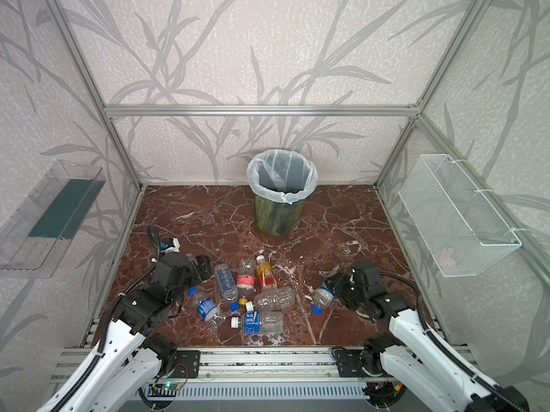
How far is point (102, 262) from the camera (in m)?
0.995
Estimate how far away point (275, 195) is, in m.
0.842
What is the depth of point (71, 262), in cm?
83.0
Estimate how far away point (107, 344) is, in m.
0.458
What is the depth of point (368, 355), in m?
0.658
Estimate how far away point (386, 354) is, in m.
0.625
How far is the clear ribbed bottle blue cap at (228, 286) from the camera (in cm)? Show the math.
Edges: (221, 262), (235, 311)
True size ≈ 17.4 cm
Size in the image = √((235 − 221)² + (311 − 262)²) = 51 px
Focal length ≈ 250 px
Distance = focal length × true size / size in the image = 250 × 17.4 / 51 = 85.3 cm
